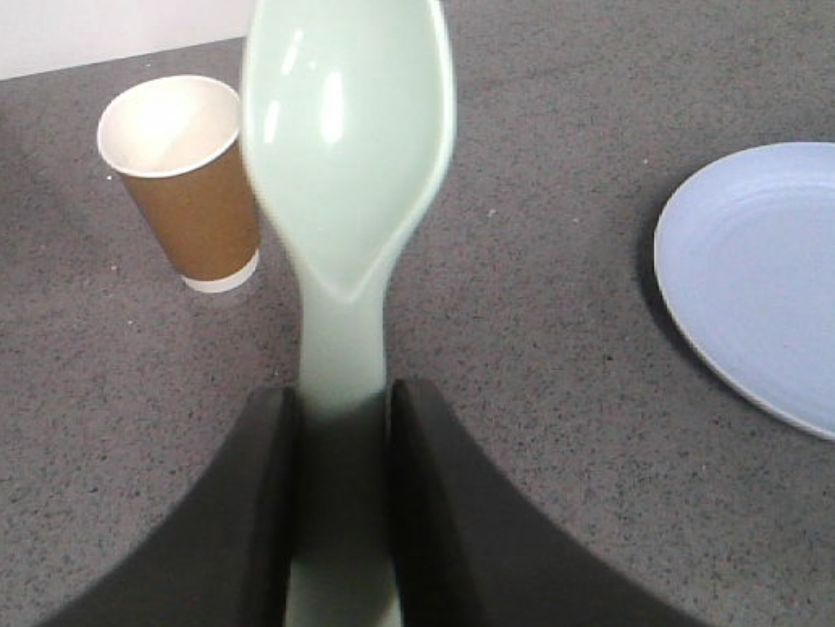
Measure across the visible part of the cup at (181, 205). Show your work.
Real span ~ 14.1 cm
Edge pixels: (161, 78), (194, 288)
Span in pixels = sqrt((194 - 161)**2 + (288 - 78)**2) = 213 px
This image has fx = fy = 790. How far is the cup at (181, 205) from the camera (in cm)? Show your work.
Distance = focal length * real span / span in pixels = 790 * 14.1 / 213 = 52.3 cm
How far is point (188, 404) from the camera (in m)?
0.488
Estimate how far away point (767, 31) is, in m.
0.658
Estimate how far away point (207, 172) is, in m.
0.445
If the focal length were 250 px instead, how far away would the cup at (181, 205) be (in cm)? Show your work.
Distance = focal length * real span / span in pixels = 250 * 14.1 / 213 = 16.5 cm
